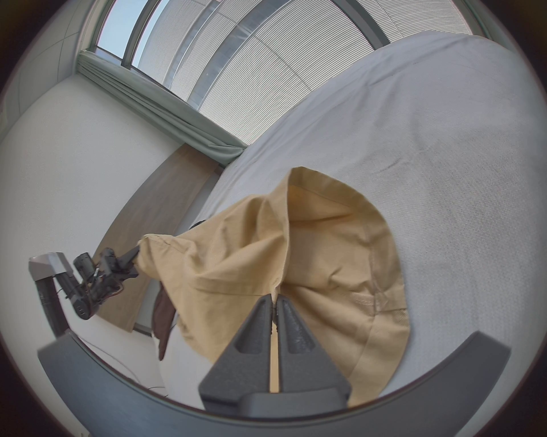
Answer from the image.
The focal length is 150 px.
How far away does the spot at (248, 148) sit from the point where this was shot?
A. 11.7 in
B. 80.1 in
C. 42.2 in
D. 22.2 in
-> C
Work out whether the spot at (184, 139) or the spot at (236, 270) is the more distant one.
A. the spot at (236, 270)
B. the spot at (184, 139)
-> B
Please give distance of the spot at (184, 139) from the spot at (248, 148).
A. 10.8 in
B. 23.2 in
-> B
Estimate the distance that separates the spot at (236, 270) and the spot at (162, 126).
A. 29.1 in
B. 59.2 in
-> B
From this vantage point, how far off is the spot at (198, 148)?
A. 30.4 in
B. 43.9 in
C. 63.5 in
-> B
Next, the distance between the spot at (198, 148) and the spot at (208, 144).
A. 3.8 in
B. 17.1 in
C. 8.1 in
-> A
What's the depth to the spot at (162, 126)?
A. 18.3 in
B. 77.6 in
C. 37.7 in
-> C
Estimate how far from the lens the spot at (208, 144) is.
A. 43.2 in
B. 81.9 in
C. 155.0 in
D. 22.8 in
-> A
